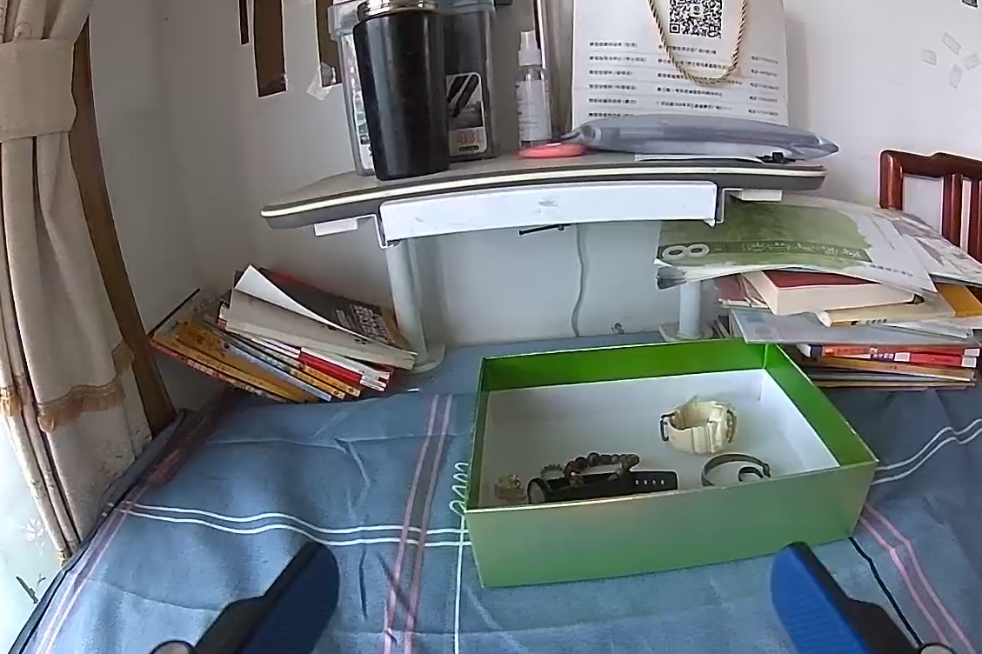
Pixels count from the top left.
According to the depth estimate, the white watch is 42.9 cm from the camera.
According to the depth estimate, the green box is 50.1 cm from the camera.
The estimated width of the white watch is 6.7 cm.
